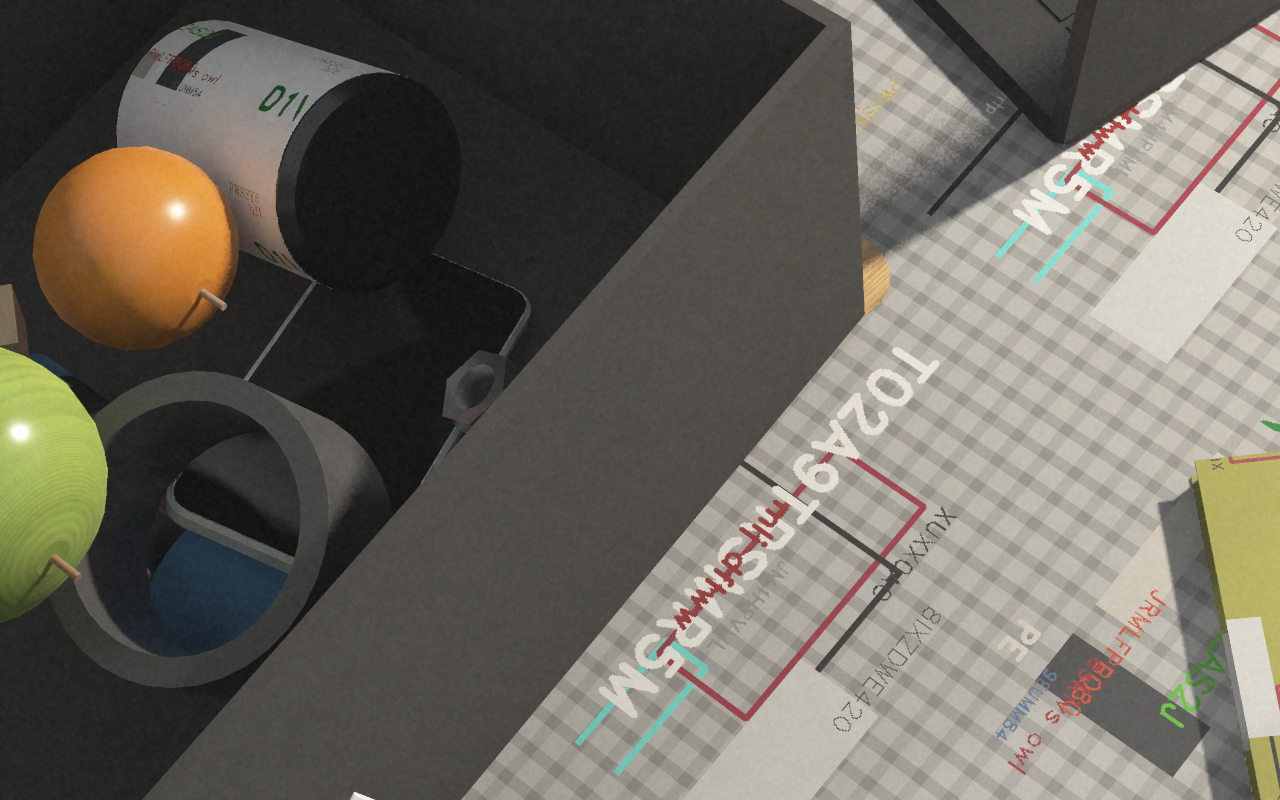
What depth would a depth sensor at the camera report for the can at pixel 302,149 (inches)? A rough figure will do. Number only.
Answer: 30
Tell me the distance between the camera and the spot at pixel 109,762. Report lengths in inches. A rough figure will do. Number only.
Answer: 31
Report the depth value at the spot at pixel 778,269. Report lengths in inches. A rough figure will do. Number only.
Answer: 29
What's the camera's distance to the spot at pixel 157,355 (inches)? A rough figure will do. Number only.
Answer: 34
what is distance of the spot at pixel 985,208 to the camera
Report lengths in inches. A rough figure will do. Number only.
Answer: 34
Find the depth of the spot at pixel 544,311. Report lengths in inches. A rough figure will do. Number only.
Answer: 33
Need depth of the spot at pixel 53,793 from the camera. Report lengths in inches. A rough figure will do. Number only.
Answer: 31
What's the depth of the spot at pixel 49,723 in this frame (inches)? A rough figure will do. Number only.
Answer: 31
